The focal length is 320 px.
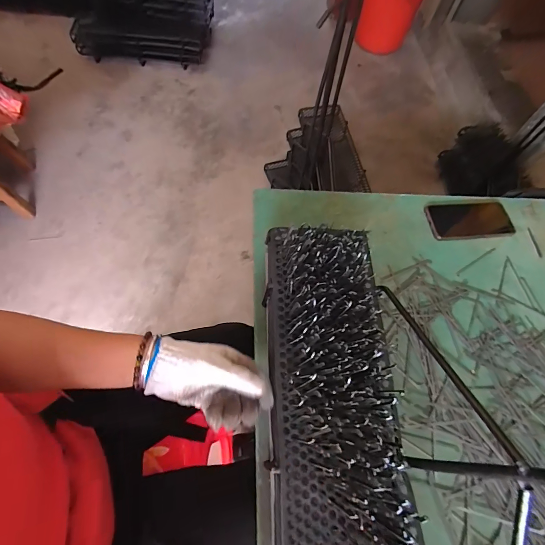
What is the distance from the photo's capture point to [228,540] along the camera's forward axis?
43.6 cm

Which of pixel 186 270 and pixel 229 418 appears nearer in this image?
pixel 229 418

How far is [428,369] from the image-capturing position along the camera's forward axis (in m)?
0.488

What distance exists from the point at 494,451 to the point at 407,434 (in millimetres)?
117

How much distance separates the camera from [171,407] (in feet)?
1.641

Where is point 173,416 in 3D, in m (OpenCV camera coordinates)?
(-0.156, 0.228, 0.507)

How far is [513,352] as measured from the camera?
522mm

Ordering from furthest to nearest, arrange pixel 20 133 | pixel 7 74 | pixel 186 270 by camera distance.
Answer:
pixel 7 74, pixel 20 133, pixel 186 270

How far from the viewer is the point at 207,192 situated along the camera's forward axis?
1.350m

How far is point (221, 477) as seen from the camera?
0.486 metres

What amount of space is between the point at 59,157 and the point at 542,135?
194.6 centimetres

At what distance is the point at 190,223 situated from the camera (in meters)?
1.312

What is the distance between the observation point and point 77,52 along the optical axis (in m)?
1.680

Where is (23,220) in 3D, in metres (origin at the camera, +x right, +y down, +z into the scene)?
(-0.954, -0.201, 1.220)

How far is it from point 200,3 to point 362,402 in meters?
1.998

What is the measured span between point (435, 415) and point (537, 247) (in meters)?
0.408

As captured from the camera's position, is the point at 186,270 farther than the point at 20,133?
No

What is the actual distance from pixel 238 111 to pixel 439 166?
104.9cm

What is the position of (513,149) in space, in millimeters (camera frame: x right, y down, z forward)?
(842, -431, 1141)

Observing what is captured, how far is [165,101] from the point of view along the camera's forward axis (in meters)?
1.535

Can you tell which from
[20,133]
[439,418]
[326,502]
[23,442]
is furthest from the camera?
[20,133]

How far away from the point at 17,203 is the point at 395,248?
4.389ft
